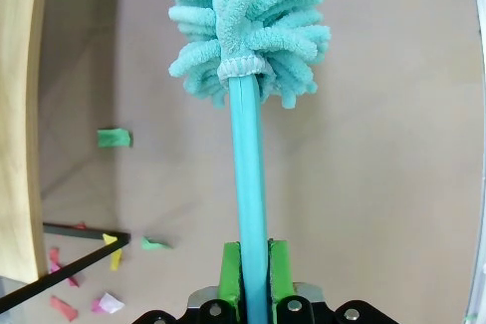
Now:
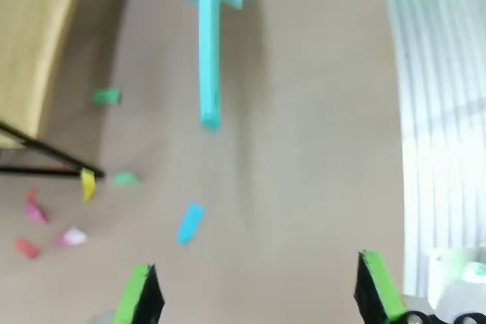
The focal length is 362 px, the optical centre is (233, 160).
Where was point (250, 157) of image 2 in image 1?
[303, 217]
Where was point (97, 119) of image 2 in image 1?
[107, 167]
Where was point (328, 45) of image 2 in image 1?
[400, 56]
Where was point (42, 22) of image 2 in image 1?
out of view
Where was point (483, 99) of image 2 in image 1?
out of view
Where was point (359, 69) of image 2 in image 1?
[439, 92]
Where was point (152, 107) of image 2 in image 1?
[174, 152]
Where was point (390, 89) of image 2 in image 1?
[476, 120]
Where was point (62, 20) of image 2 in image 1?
[23, 104]
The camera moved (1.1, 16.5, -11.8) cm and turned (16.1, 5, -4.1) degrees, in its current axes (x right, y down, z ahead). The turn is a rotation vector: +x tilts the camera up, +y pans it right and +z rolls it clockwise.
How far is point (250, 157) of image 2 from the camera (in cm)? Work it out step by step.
In image 1: (303, 217)
Lens distortion: small
Corrected for the turn = (303, 217) rotated by (-16.1, -5, 4.1) degrees = (267, 332)
Shift in y = 332 − 157 = 175 px
Pixels from centre = 332 − 160 = 172 px
Depth = (focal length × move down − pixels from centre × move ahead) ÷ shift = (362 × 16.5 − 172 × (-11.8)) ÷ 175 = (5973 − (-2029.6)) ÷ 175 = 8002.6 ÷ 175 = 45.7 cm
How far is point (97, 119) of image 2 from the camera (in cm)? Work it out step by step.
In image 1: (107, 167)
Lens distortion: too large to triangulate
Estimated depth ≈ 49.0 cm
